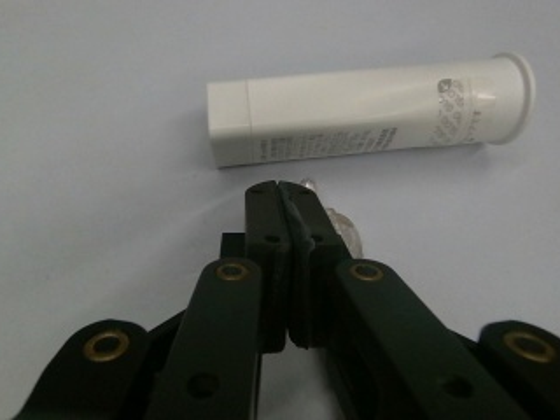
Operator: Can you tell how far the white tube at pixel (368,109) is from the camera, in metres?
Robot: About 0.106 m from the camera.
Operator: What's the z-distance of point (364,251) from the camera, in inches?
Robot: Around 4.5 in.
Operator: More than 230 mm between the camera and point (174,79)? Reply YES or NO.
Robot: NO
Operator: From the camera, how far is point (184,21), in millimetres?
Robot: Maybe 142 mm.
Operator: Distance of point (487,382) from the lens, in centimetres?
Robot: Point (487,382) sits about 5.2 cm away.
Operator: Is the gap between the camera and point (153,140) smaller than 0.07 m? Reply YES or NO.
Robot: NO
